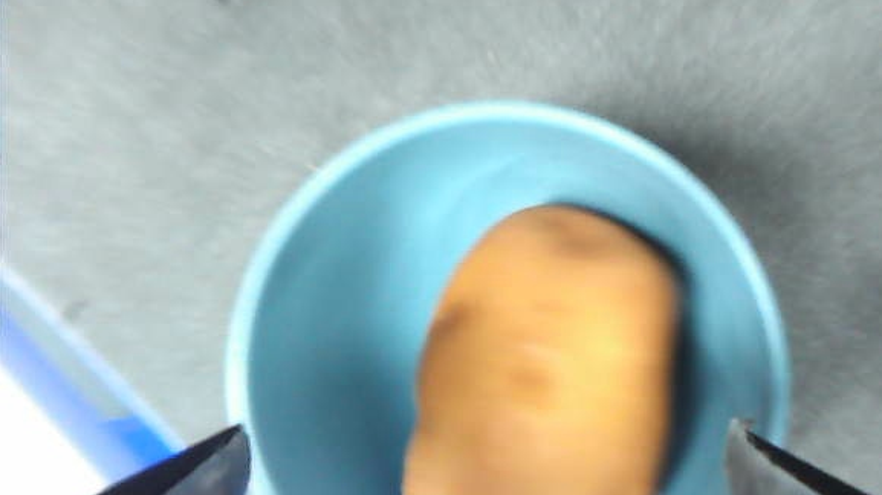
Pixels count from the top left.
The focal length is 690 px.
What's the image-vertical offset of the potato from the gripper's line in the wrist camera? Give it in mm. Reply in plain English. You need 2 mm up.
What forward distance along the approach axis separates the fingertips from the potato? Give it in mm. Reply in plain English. The potato: 15 mm.
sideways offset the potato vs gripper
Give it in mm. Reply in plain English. Maybe 9 mm to the right.
